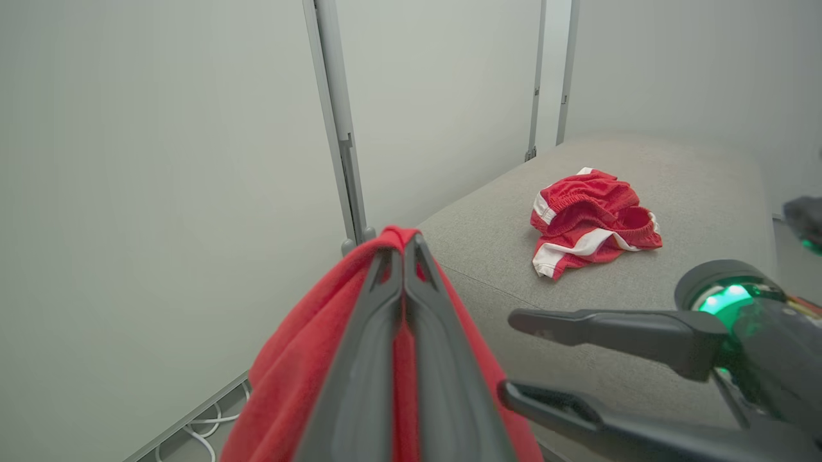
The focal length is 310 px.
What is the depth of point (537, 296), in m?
0.422
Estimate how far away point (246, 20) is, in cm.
52.0
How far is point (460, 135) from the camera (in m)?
1.075
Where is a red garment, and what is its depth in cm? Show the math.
Position in the image: (592, 222)
Endpoints: (573, 176), (601, 261)
Apparent size = sqrt((601 - 573)**2 + (261 - 176)**2) = 89 px
True size ~ 13.3 cm
Depth = focal length * true size / apparent size = 310 * 13.3 / 89 = 46.3 cm
